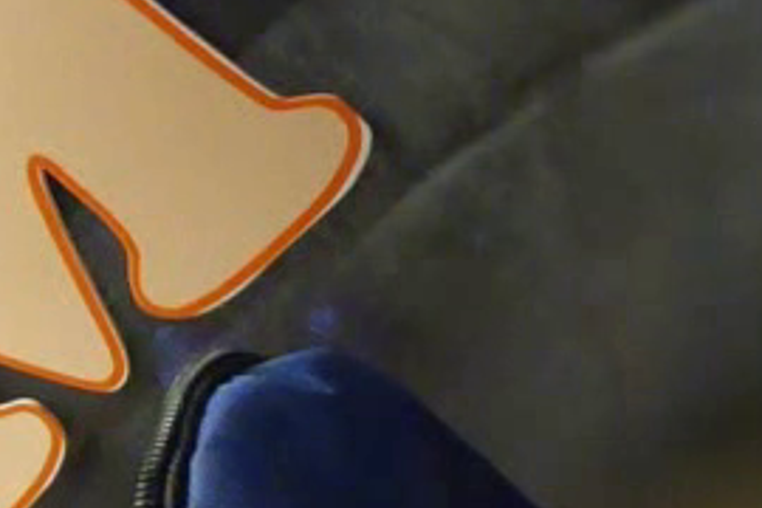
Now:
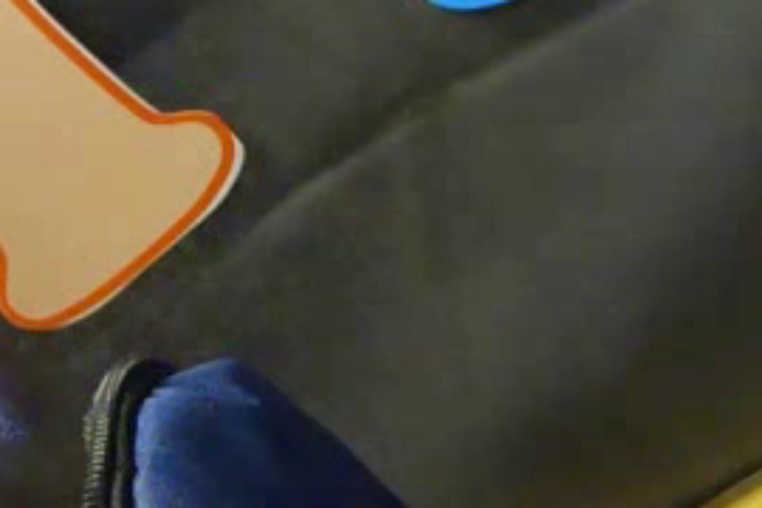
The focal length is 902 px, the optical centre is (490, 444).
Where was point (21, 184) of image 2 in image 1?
[147, 176]
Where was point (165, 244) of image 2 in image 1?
[297, 231]
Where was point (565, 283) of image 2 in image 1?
[720, 268]
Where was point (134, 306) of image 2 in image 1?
[270, 294]
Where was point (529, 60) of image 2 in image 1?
[667, 29]
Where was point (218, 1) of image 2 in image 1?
out of view
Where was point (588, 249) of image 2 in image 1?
[744, 232]
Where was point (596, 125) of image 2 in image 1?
[747, 98]
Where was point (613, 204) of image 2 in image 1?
out of view
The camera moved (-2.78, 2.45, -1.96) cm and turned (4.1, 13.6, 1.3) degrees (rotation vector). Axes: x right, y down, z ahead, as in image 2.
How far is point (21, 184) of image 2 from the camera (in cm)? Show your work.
Same point in image 1: (147, 176)
Lens distortion: too large to triangulate
Depth by eye ~ 33.2 cm
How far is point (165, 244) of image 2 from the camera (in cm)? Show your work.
Same point in image 1: (297, 231)
Lens distortion: too large to triangulate
Depth by eye ~ 35.9 cm
